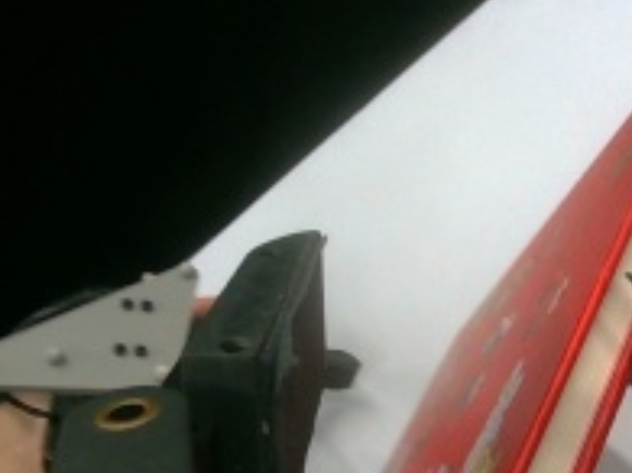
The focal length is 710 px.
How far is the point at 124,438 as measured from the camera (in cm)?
6.6

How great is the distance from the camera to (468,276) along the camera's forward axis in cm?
38.4

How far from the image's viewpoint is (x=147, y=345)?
26.8 cm

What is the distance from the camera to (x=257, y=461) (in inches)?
2.91

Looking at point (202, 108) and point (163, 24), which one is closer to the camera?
point (163, 24)

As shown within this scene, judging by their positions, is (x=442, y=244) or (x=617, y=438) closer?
(x=617, y=438)

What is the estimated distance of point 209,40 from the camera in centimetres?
107.9

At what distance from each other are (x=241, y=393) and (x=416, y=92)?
476 millimetres

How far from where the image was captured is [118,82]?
3.390ft

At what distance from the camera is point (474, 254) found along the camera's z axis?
1.286 feet

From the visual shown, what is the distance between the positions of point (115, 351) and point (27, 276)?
2.972ft

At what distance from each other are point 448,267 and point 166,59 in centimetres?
77.0

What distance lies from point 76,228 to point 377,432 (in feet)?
2.784

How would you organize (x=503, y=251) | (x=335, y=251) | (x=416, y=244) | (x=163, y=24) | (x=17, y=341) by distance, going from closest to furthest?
(x=17, y=341) → (x=503, y=251) → (x=416, y=244) → (x=335, y=251) → (x=163, y=24)

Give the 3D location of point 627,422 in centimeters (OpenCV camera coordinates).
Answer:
(13.3, 8.0, 28.7)

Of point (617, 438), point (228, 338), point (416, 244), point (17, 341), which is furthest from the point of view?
point (416, 244)

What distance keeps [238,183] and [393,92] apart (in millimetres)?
702

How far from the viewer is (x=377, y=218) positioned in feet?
1.490

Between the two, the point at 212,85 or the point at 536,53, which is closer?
the point at 536,53

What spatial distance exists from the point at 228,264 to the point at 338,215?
0.086m

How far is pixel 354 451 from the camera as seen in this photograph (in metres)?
0.352

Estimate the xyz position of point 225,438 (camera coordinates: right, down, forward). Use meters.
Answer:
(-0.009, 0.021, 0.074)

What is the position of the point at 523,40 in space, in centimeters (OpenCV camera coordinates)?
(15.2, -14.4, 50.0)
